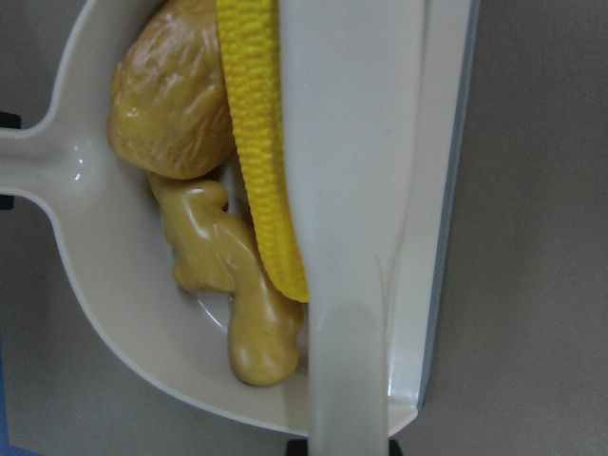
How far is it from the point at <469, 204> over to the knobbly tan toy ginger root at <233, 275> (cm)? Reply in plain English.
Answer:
Just about 11.4 centimetres.
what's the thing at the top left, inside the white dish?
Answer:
it's a wrinkled, rounded tan object that looks like a toy potato or nut.
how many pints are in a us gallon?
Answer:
there are 8 us pints in a us gallon.
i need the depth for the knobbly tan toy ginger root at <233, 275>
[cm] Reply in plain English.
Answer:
Maybe 20.2 centimetres.
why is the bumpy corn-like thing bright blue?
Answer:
it's yellow, not blue
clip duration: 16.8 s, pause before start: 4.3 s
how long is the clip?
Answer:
16.8 s
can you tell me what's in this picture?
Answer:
a close-up view of a white dish on a grey surface holding a few toy-like foods, including a yellow corn-like piece and tan lumpy ones, with a long white piece across the front.
